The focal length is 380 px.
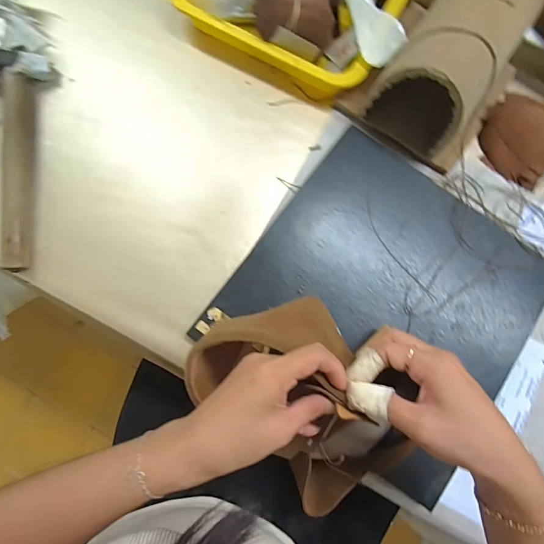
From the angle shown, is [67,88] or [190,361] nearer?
[190,361]

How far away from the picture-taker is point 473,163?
44.9 cm

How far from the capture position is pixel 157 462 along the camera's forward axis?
9.95 inches

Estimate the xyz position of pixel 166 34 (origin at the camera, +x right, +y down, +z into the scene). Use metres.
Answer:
(-0.133, -0.303, 0.505)

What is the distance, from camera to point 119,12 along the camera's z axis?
0.509 m

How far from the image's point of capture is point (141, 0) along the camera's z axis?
0.511 m

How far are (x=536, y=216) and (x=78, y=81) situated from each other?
0.583 metres

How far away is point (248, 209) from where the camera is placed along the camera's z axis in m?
0.456

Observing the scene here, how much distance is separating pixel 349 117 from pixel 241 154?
140 mm

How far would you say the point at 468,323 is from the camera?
403mm

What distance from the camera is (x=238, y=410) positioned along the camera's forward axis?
24.8 cm

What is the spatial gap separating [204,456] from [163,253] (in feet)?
0.856

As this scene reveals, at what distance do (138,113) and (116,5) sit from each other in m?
0.149

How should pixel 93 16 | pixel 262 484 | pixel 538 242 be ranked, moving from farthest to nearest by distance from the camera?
1. pixel 93 16
2. pixel 538 242
3. pixel 262 484

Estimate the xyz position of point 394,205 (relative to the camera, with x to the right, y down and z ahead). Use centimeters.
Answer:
(14.1, -7.5, 43.0)

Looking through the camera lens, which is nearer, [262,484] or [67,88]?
[262,484]

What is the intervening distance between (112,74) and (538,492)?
23.46 inches

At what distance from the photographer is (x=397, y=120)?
471mm

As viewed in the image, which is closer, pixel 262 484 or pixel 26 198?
pixel 262 484

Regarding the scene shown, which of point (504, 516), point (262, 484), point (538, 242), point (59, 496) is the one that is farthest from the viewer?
point (538, 242)

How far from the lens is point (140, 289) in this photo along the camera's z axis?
1.445 ft

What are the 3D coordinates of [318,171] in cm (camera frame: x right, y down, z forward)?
(5.6, -11.7, 44.8)

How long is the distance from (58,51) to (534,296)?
0.634 m
